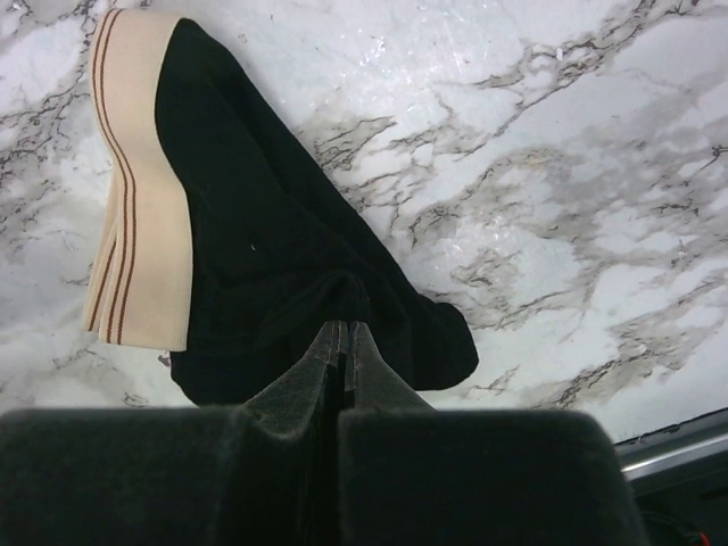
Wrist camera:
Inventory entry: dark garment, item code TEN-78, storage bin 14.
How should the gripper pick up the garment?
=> Pinch a raised fold gently, then lift
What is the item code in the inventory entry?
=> TEN-78
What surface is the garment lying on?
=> A marble-patterned surface
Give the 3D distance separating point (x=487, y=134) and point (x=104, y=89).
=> 16.3 cm
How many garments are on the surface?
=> One
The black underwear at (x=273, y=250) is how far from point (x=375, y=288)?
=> It comes to 4.8 cm.
